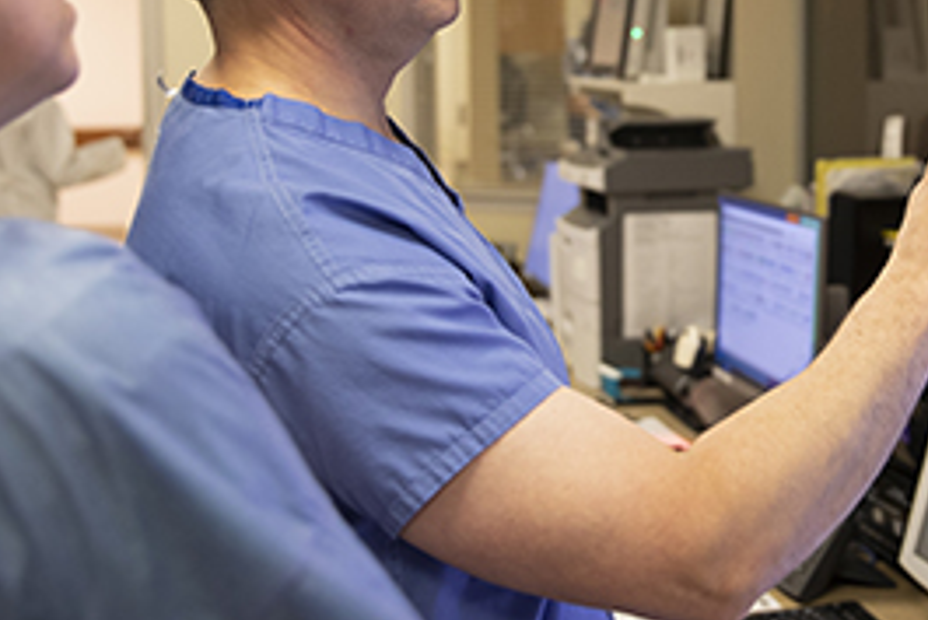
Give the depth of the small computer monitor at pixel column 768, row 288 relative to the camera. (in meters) 2.693
